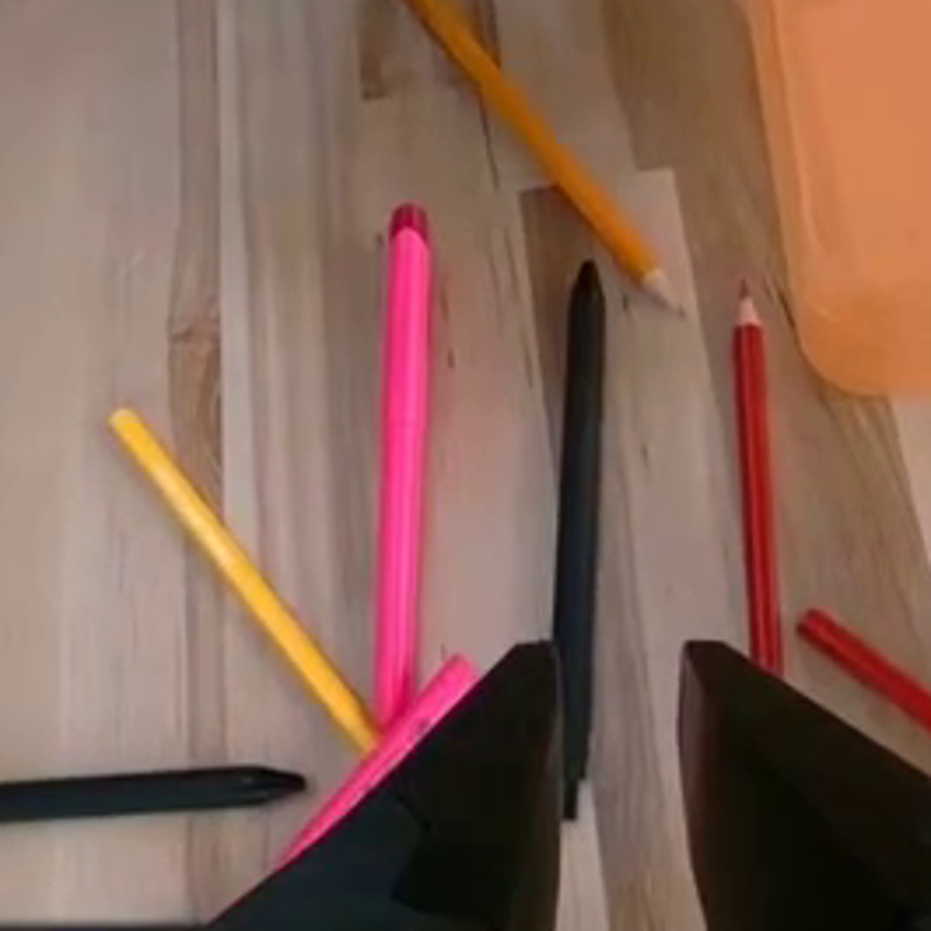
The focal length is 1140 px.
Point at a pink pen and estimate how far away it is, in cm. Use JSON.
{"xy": [411, 229], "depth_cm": 31.1}
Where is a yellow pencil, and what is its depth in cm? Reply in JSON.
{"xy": [155, 460], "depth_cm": 30.5}
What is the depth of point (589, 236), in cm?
32.2
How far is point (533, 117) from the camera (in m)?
0.34
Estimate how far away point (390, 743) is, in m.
0.27
